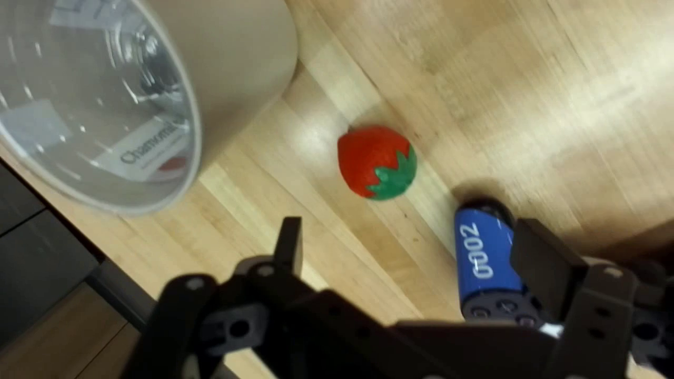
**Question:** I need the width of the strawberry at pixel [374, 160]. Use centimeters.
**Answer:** Probably around 4.5 centimeters.

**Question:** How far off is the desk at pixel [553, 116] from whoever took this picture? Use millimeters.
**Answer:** Somewhere near 208 millimeters.

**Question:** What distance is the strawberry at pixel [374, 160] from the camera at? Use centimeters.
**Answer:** 21.0 centimeters from the camera.

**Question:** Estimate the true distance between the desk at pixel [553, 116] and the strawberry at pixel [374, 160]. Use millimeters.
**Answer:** Approximately 99 millimeters.

